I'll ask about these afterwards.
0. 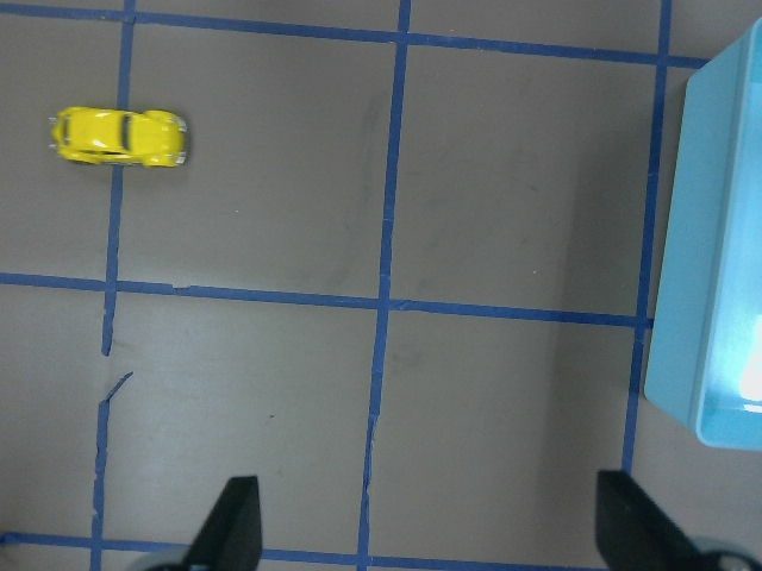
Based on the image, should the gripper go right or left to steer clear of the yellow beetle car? right
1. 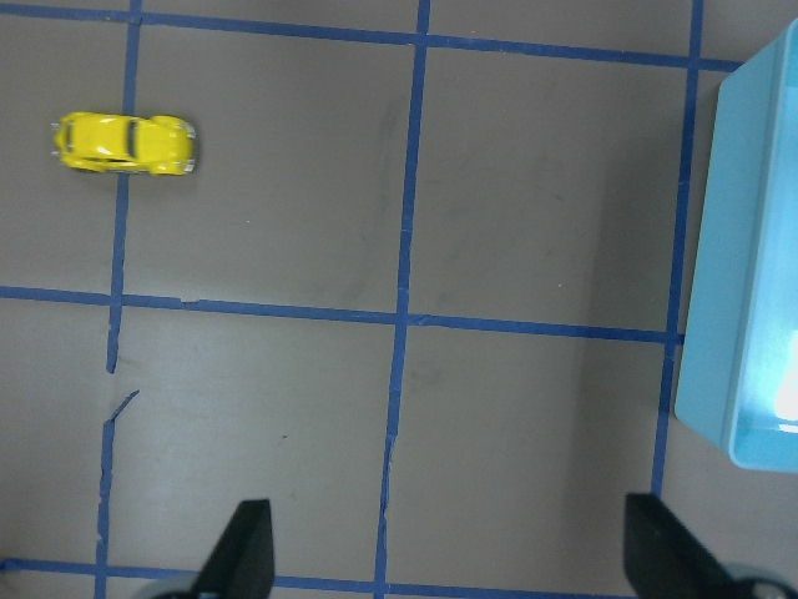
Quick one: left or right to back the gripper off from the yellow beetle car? right
